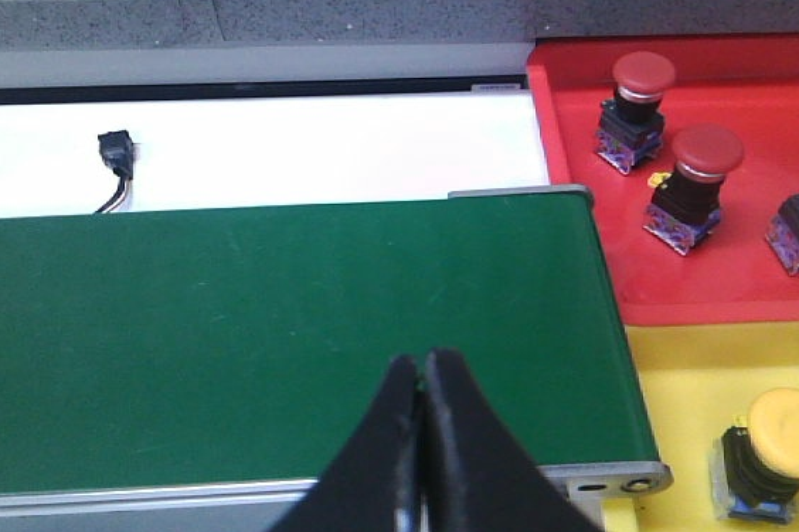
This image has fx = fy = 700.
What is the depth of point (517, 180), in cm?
48.1
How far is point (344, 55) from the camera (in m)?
0.52
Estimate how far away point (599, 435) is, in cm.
29.0
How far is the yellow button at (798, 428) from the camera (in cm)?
29.0
